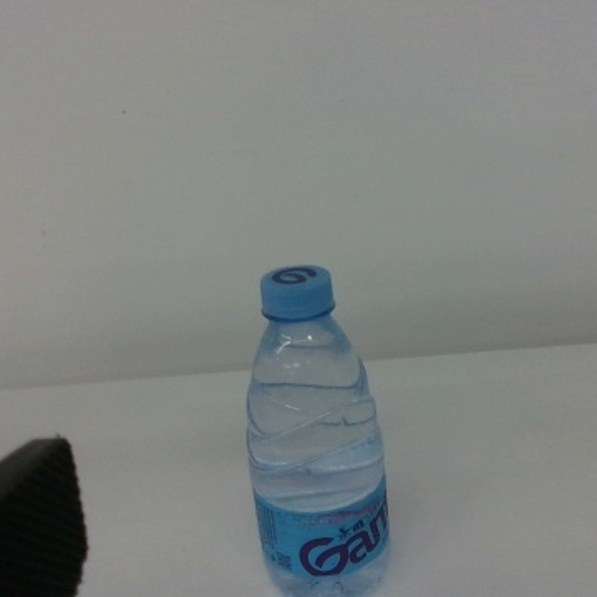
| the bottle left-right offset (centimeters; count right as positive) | -1.1 |
